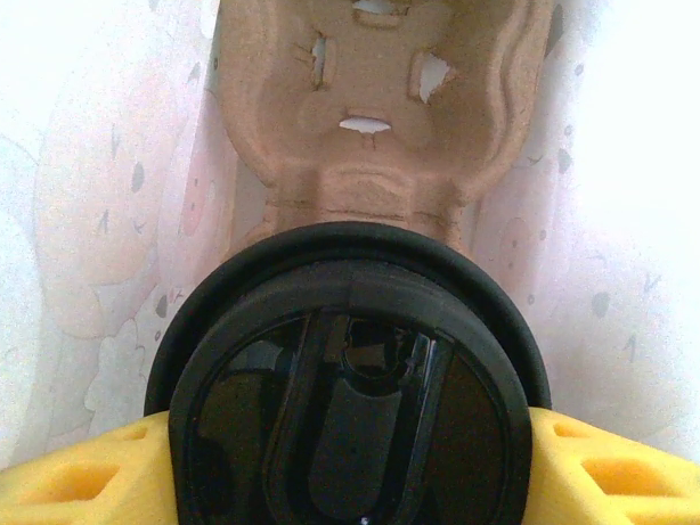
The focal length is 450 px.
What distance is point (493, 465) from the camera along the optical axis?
0.08 m

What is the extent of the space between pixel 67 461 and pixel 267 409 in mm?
32

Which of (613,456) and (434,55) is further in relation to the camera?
(434,55)

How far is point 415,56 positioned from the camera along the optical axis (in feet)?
0.57

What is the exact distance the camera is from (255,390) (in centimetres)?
7.8

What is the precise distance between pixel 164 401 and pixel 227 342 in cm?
2.9

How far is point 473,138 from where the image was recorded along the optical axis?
168 mm

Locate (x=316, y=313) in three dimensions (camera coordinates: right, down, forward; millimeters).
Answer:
(-6, 9, 76)

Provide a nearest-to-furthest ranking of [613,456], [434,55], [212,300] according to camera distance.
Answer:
[613,456] < [212,300] < [434,55]

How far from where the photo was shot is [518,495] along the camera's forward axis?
0.265 feet

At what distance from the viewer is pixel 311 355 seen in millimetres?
77

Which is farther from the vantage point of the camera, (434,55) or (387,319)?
(434,55)

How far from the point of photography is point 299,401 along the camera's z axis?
0.257 ft

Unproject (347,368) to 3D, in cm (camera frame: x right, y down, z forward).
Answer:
(-0.1, 1.8, 7.8)

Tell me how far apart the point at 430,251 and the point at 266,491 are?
0.182 ft

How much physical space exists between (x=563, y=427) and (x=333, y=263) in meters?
0.05

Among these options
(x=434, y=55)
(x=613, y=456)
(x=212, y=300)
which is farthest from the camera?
(x=434, y=55)

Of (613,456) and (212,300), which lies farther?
(212,300)

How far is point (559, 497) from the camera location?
0.07 meters

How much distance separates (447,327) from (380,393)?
17mm

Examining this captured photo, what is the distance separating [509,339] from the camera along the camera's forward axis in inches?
3.71

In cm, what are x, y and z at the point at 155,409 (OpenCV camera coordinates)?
(-4.1, 3.1, 9.3)

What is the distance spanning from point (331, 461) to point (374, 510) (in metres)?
0.01
